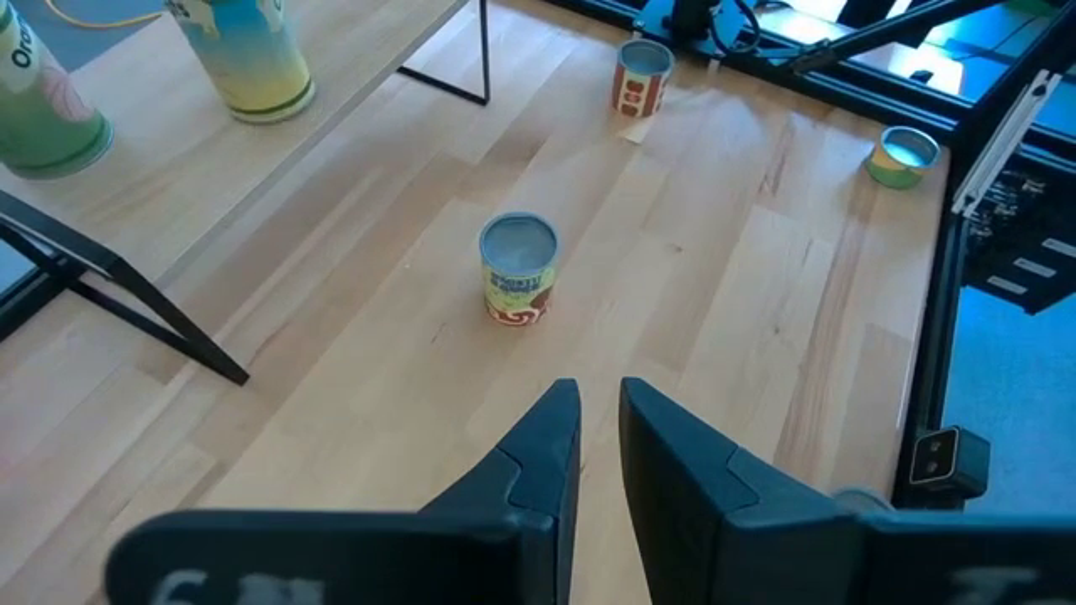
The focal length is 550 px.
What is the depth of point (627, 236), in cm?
55.3
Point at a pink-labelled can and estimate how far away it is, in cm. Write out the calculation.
Location: (644, 57)
Opposite edges: (627, 115), (652, 40)
Size in pixels = sqrt((652 - 627)**2 + (115 - 40)**2) = 79 px
Real size ~ 8.7 cm
Distance from the camera = focal length * real size / size in pixels = 550 * 8.7 / 79 = 60.6 cm
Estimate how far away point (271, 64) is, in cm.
36.8
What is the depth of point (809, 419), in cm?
46.6
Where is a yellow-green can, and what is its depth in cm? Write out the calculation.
Location: (516, 241)
Opposite edges: (518, 212), (518, 325)
Size in pixels = 325 - 212 = 113 px
Real size ~ 9.9 cm
Distance from the camera = focal length * real size / size in pixels = 550 * 9.9 / 113 = 48.2 cm
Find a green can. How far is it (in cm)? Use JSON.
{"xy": [54, 128], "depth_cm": 34.5}
